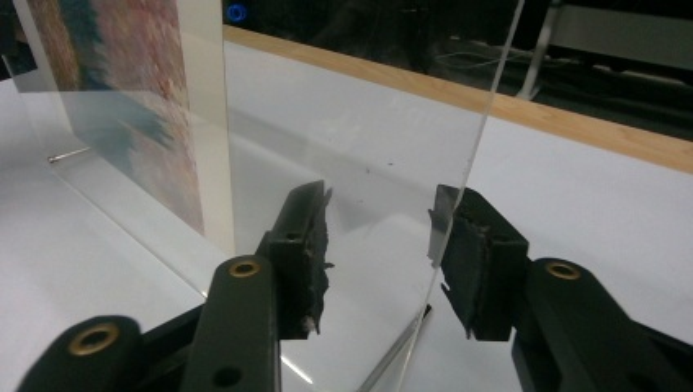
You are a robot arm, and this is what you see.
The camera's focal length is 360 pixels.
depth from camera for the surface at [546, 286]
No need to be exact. Looking through the camera, the surface at [546, 286] is about 0.07 m away.
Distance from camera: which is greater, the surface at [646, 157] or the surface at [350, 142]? Of the surface at [646, 157] and the surface at [350, 142], the one sitting further away is the surface at [646, 157].
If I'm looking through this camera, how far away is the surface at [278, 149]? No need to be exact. From the look of it, the surface at [278, 149] is 0.12 m from the camera.
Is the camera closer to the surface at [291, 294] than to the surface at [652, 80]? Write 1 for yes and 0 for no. 1
